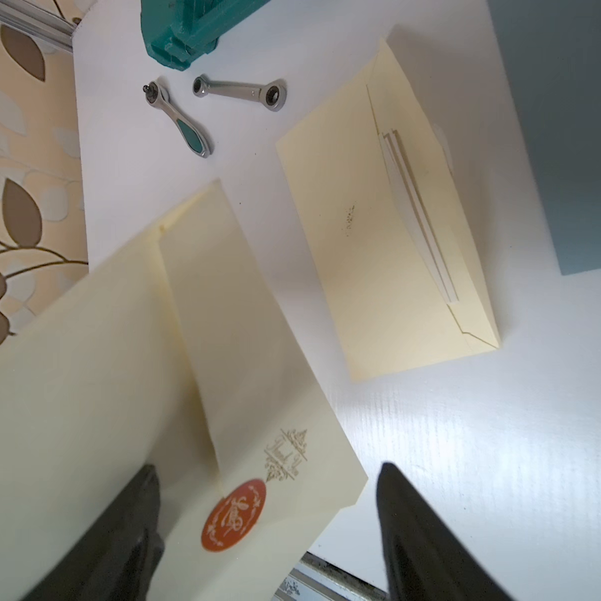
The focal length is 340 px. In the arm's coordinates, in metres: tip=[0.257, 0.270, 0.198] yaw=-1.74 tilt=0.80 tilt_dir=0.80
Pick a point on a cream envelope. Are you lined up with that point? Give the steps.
Cream envelope: pixel (8, 441)
Where the gripper would land if it went straight down: (440, 362)
Offset right in the picture ≈ -0.036 m
Offset up in the picture ≈ 0.019 m (measured in the arm's xy plane; from this camera angle, the point appears below the landing spot)
Picture right, in the arm's axes = (cos(yaw), sin(yaw)) = (cos(-1.74), sin(-1.74)) = (-0.168, -0.986)
Picture up, in the arm's axes = (-sin(yaw), cos(yaw)) = (0.986, -0.168)
Move = offset right · picture right + offset up · picture up = -0.036 · (-0.168, -0.986) + 0.019 · (0.986, -0.168) = (0.025, 0.032) m
Goal = tip + move = (0.257, 0.270) + (0.025, 0.032) = (0.282, 0.302) m
Distance to move = √(0.025² + 0.032²) = 0.041 m
Lined up (within 0.02 m)? 0.041 ≥ 0.02, so no
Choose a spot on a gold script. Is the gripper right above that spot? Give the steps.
Gold script: pixel (287, 456)
Where the gripper would land if it went straight down: (440, 362)
Offset right in the picture ≈ -0.019 m
Offset up in the picture ≈ -0.011 m
Picture right, in the arm's axes = (cos(yaw), sin(yaw)) = (cos(-1.74), sin(-1.74)) = (-0.168, -0.986)
Picture up, in the arm's axes = (-sin(yaw), cos(yaw)) = (0.986, -0.168)
Move = offset right · picture right + offset up · picture up = -0.019 · (-0.168, -0.986) + (-0.011) · (0.986, -0.168) = (-0.008, 0.021) m
Goal = tip + move = (0.257, 0.270) + (-0.008, 0.021) = (0.249, 0.291) m
Distance to move = √((-0.008)² + 0.021²) = 0.022 m
Lined up (within 0.02 m)? 0.022 ≥ 0.02, so no
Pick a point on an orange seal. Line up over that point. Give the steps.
Orange seal: pixel (234, 515)
Where the gripper would land if it went straight down: (440, 362)
Offset right in the picture ≈ -0.025 m
Offset up in the picture ≈ -0.025 m
Picture right, in the arm's axes = (cos(yaw), sin(yaw)) = (cos(-1.74), sin(-1.74)) = (-0.168, -0.986)
Picture up, in the arm's axes = (-sin(yaw), cos(yaw)) = (0.986, -0.168)
Move = offset right · picture right + offset up · picture up = -0.025 · (-0.168, -0.986) + (-0.025) · (0.986, -0.168) = (-0.020, 0.029) m
Goal = tip + move = (0.257, 0.270) + (-0.020, 0.029) = (0.237, 0.299) m
Distance to move = √((-0.020)² + 0.029²) = 0.035 m
Already lined up (within 0.02 m)? 0.035 ≥ 0.02, so no
